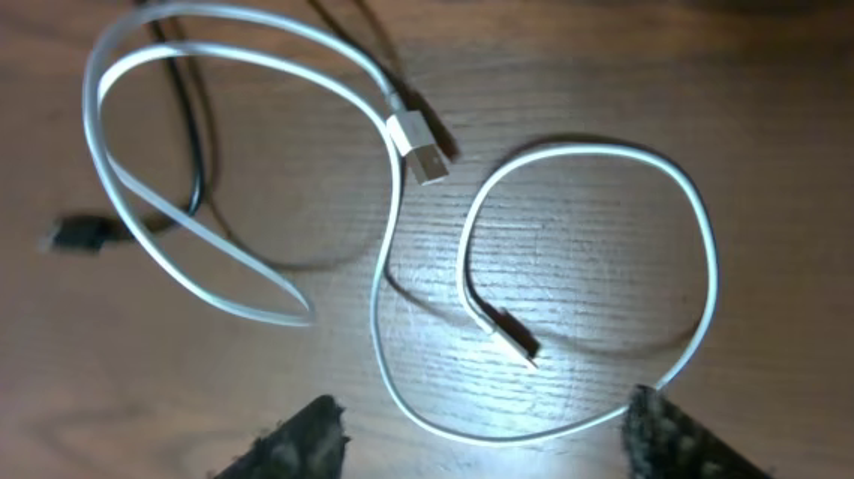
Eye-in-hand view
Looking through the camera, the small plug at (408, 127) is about 7 in away.
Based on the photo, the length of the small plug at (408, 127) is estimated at 1 in.
